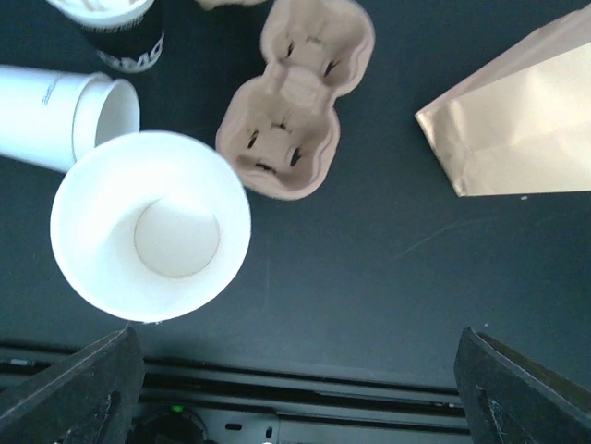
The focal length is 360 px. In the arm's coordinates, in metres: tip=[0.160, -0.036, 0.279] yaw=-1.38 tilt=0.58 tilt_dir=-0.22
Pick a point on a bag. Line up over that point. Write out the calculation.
Bag: at (508, 131)
Going straight down, the gripper lands at: (231, 279)
Error right in the image ≈ 0.224 m
Error up in the image ≈ 0.129 m
Image right, in the arm's axes = (cos(yaw), sin(yaw)) = (cos(-1.38), sin(-1.38)) = (0.190, -0.982)
Image up, in the arm's axes = (-sin(yaw), cos(yaw)) = (0.982, 0.190)
Move = error right · image right + error up · image up = 0.224 · (0.190, -0.982) + 0.129 · (0.982, 0.190) = (0.169, -0.195) m
Target = tip + move = (0.160, -0.036) + (0.169, -0.195) = (0.329, -0.231) m
Distance to move = √(0.169² + (-0.195)²) = 0.258 m
Already lined up (within 0.02 m)? 0.258 ≥ 0.02, so no
